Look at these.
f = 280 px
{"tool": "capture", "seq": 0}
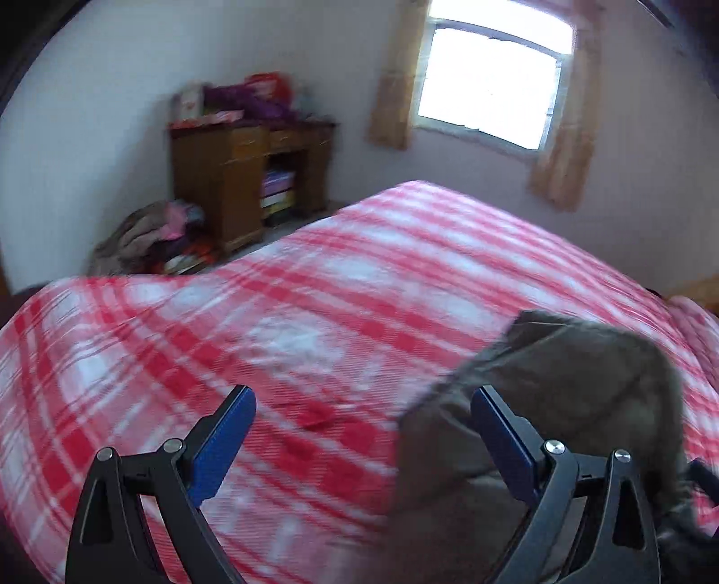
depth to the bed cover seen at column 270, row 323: 0.30 m
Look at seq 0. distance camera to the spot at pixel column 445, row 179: 1.84 m
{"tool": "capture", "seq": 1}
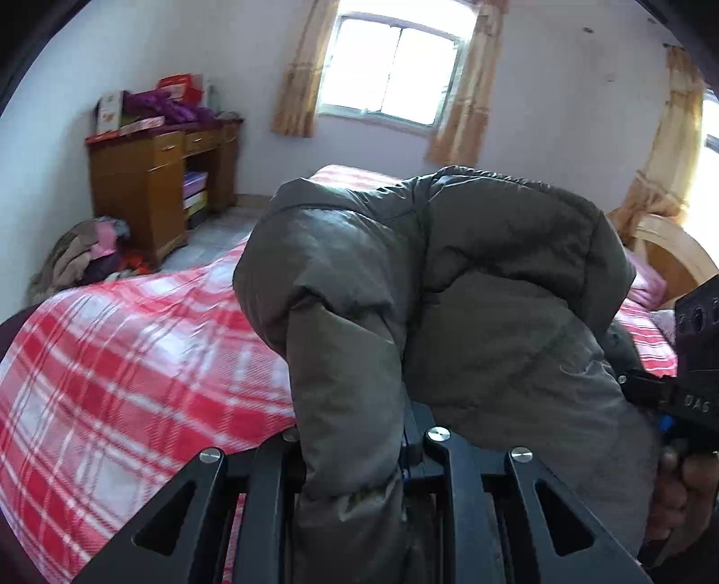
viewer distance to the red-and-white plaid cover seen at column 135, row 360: 0.20 m
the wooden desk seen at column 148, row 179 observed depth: 0.96 m
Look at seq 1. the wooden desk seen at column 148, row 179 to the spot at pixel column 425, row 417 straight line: 1.55 m
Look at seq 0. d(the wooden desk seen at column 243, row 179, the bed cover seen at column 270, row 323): 1.37 m
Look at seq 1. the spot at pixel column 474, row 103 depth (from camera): 1.56 m
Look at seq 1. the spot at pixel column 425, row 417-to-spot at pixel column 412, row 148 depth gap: 1.85 m
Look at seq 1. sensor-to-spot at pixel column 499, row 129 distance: 1.72 m
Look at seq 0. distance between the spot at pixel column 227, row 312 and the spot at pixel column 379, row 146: 2.06 m
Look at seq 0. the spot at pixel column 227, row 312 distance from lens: 0.30 m
